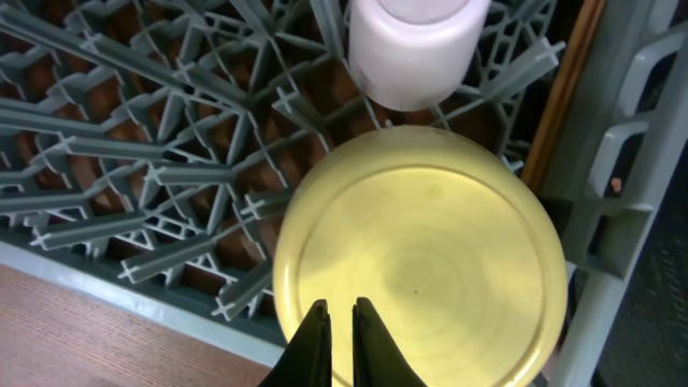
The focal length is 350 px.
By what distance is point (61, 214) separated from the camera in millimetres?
259

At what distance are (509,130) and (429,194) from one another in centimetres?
13.1

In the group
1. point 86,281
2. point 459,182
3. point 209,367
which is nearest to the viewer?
point 459,182

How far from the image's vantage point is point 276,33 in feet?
0.78

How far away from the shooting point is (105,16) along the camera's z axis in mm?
257

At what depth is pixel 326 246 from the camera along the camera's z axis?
0.13m

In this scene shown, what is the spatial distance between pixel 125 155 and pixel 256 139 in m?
0.08

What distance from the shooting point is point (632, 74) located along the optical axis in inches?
6.70

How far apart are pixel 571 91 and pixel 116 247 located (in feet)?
1.12

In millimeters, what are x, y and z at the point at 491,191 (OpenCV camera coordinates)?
(52, -1, 123)

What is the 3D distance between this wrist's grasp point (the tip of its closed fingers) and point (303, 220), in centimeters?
4.2

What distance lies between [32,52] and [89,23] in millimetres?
52

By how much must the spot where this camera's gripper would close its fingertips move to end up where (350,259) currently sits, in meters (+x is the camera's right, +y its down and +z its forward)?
(0.003, -0.010, 0.033)

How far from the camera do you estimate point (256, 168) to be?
0.26 m

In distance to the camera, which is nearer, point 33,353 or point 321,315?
point 321,315

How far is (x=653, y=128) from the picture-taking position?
0.14m

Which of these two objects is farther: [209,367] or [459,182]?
[209,367]

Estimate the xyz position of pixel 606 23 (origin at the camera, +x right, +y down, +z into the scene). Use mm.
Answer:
(153, -100, 202)

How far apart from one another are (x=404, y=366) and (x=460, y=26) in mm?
129

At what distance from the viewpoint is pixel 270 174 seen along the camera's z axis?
25.7 cm

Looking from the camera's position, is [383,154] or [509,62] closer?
[383,154]

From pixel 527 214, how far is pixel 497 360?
0.05 metres

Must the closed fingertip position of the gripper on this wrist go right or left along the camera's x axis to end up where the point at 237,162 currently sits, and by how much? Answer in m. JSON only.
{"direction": "left", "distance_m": 0.075}

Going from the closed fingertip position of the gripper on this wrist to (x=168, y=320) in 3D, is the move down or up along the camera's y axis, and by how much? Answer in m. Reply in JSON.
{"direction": "down", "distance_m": 0.056}

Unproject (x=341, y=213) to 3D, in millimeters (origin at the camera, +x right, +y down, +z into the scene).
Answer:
(-1, 7, 126)

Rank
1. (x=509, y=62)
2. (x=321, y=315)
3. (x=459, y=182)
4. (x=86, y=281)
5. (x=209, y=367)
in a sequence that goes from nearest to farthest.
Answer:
(x=321, y=315)
(x=459, y=182)
(x=509, y=62)
(x=86, y=281)
(x=209, y=367)

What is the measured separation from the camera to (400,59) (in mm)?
153
